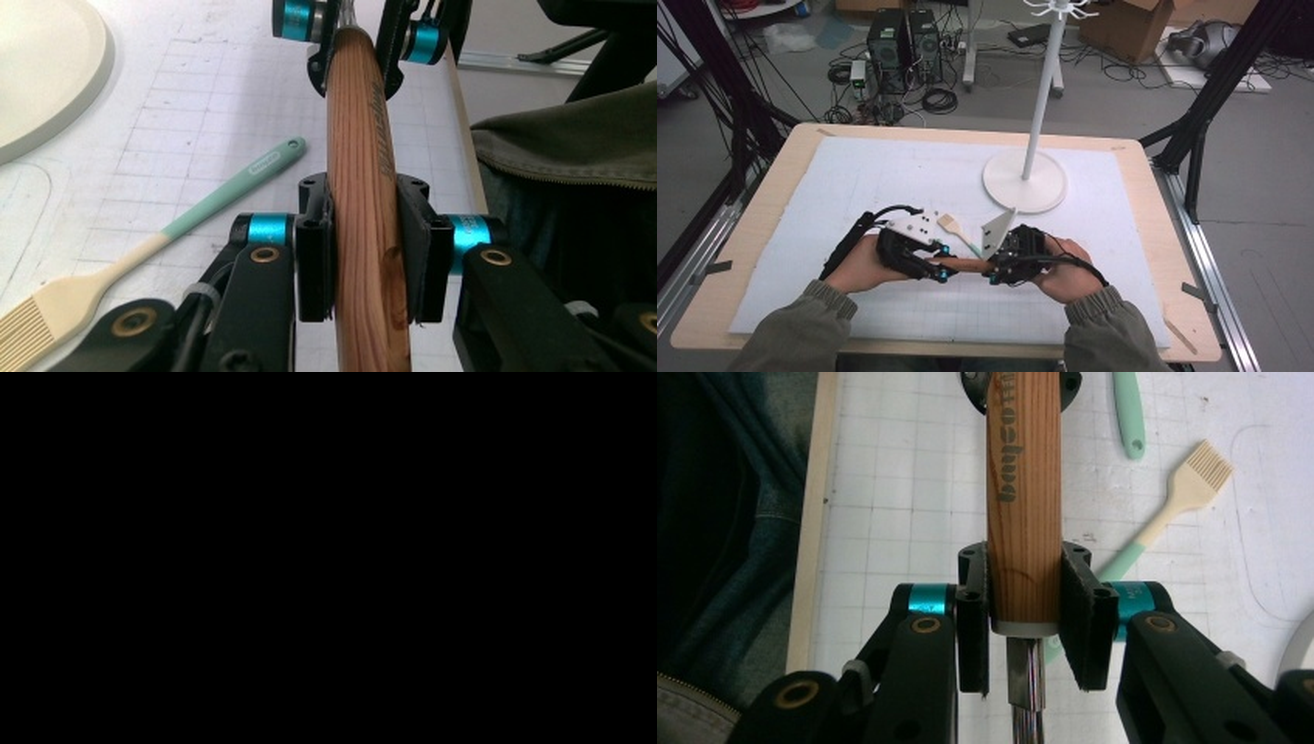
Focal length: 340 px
How far into the scene is pixel column 517, row 137, counting from the camera? Measure in m. 0.37m
In terms of distance to the camera, which is greater: pixel column 403, row 276 or pixel column 535, row 127? pixel column 535, row 127
How far is pixel column 330, row 309 from me, looking through this camera? Measure in m. 0.08m
What is the distance between the camera and the wooden handle at column 364, row 193? Measure in m. 0.09m
